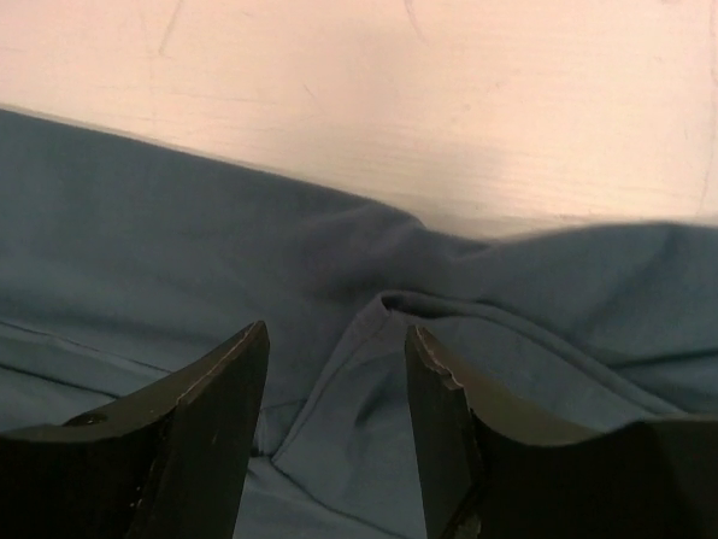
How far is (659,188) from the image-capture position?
0.198m

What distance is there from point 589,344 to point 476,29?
145mm

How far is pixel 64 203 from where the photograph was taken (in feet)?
0.801

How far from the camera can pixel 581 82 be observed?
0.199 metres

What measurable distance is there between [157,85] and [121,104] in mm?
22

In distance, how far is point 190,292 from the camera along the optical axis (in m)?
0.235

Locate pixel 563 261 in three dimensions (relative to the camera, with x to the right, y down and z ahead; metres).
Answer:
(0.088, -0.004, 0.204)

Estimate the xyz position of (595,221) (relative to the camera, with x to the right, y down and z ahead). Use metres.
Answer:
(0.102, -0.021, 0.204)

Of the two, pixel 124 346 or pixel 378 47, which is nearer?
pixel 378 47

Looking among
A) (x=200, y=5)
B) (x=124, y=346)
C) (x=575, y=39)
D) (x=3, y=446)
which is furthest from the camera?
(x=124, y=346)

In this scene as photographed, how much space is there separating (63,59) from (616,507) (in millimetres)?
291

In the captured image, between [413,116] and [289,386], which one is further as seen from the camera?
[289,386]

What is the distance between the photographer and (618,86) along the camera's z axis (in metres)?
0.196

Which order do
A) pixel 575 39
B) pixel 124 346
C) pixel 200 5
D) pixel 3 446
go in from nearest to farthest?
pixel 3 446 → pixel 575 39 → pixel 200 5 → pixel 124 346

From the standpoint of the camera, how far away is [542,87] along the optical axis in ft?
0.661

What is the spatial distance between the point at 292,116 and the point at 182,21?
0.070 metres

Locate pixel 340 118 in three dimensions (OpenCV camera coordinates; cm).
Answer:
(-0.9, -6.9, 21.7)

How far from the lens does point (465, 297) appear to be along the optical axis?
0.698 feet

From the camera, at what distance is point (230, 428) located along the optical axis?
102 mm

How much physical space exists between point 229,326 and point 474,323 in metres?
0.118

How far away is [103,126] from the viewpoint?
0.781ft

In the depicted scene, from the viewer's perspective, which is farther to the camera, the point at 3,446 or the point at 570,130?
the point at 570,130

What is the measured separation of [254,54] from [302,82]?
0.088ft
